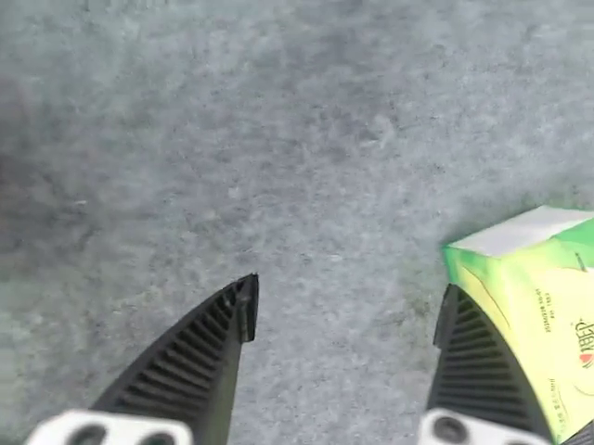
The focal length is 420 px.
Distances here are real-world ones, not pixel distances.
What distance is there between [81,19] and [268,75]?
4.40 inches

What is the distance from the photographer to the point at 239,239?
0.265 meters

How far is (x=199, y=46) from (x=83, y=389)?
213mm

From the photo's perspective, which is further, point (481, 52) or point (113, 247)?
point (481, 52)

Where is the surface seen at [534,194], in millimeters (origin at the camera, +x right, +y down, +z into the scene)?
(177, -23, 326)

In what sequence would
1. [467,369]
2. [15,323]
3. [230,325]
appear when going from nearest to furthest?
[467,369], [230,325], [15,323]

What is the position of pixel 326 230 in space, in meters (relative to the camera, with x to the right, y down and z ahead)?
(0.014, 0.005, 0.280)

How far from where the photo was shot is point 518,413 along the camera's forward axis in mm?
79

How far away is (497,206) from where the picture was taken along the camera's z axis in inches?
12.48

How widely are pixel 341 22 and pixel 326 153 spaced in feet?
0.282

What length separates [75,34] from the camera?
242 millimetres

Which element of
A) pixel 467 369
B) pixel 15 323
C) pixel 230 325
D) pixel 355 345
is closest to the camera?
pixel 467 369

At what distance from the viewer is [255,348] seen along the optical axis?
27.1 centimetres

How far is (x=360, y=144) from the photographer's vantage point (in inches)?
11.14

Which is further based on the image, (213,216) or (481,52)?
(481,52)

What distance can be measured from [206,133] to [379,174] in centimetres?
11.8

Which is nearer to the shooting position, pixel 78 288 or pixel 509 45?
pixel 78 288

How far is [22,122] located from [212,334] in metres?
0.198

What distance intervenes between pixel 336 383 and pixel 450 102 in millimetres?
215

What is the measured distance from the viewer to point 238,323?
0.393 ft

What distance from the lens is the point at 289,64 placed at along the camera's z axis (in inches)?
10.49

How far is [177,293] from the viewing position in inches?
10.07

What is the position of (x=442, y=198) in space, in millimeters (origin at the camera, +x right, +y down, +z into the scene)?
(99, -18, 303)
